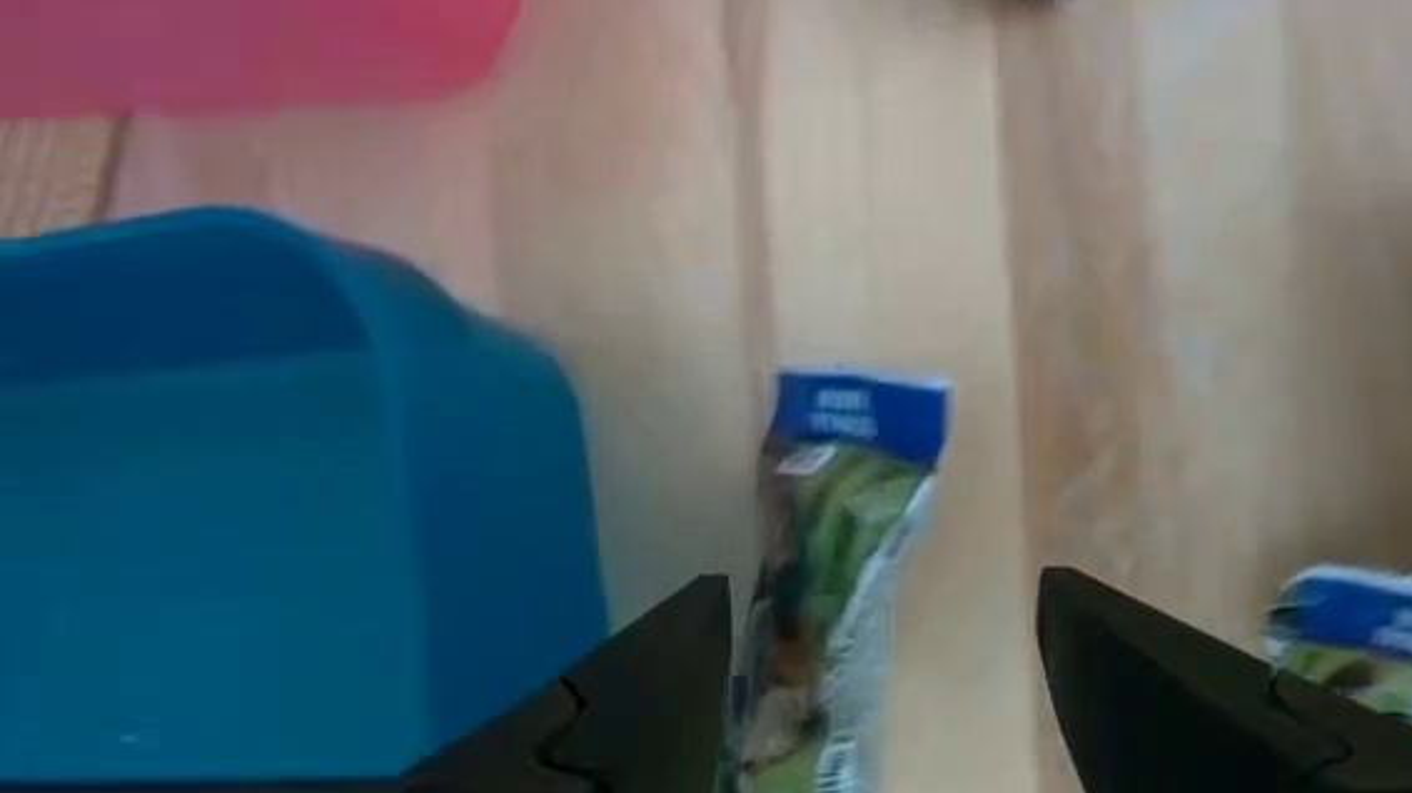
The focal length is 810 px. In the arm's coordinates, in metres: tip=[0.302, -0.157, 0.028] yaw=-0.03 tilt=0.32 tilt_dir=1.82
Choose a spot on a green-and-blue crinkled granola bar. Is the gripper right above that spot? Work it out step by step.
Green-and-blue crinkled granola bar: at (826, 574)
Going straight down, the gripper lands at: (879, 574)
Error right in the picture ~ -0.008 m
Error up in the picture ~ 0.000 m
Picture right, in the arm's axes = (cos(yaw), sin(yaw)) = (cos(-0.03), sin(-0.03)) = (1.000, -0.030)
Picture up, in the arm's axes = (-sin(yaw), cos(yaw)) = (0.030, 1.000)
Move = error right * picture right + error up * picture up = -0.008 * (1.000, -0.030) + 0.000 * (0.030, 1.000) = (-0.008, 0.000) m
Target = tip + move = (0.302, -0.157) + (-0.008, 0.000) = (0.294, -0.157) m
Distance to move = sqrt((-0.008)**2 + 0.000**2) = 0.008 m
Lined up (within 0.02 m)? 0.008 < 0.02, so yes
